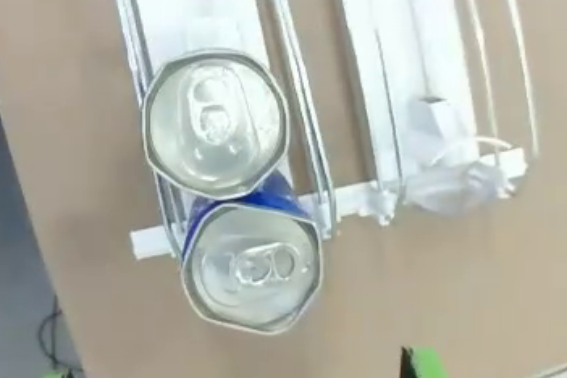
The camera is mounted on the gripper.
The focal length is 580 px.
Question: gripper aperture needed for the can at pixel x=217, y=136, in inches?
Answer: Best guess: 1.9 in.

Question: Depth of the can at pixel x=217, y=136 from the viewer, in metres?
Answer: About 0.196 m.

